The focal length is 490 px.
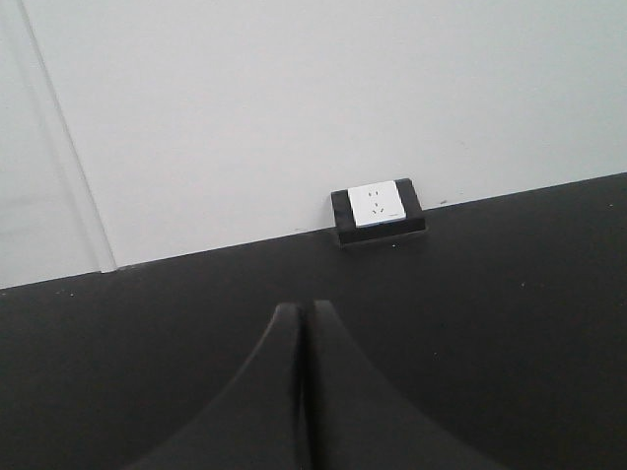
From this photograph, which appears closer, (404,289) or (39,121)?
(404,289)

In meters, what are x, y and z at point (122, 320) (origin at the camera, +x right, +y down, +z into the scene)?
(-0.268, 0.120, 0.688)

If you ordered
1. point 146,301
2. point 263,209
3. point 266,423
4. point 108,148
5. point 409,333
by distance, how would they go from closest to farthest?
point 266,423 → point 409,333 → point 146,301 → point 108,148 → point 263,209

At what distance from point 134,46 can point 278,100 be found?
0.24 m

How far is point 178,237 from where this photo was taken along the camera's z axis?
87.8 centimetres

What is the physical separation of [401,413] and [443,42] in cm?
80.7

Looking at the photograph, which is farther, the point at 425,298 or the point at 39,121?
the point at 39,121

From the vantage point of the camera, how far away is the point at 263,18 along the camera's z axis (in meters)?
0.74

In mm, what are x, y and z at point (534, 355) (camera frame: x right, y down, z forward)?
(217, 118, 492)

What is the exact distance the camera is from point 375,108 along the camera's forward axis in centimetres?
81.7

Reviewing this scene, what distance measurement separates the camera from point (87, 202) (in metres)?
0.83

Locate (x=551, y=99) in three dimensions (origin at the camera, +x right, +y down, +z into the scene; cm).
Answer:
(40.5, -23.2, 83.3)

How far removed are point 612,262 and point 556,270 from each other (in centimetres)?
6.9

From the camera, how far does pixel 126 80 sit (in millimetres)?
759

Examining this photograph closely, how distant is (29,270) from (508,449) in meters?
0.82

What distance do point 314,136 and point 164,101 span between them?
0.26m

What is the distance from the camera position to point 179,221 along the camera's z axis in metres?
0.86

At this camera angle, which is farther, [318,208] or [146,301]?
[318,208]

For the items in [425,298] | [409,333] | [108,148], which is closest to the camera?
[409,333]

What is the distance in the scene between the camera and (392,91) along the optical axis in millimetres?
807

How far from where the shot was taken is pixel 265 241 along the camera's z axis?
2.888 feet

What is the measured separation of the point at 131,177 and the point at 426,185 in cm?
51.8

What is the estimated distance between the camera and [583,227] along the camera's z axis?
0.73 meters
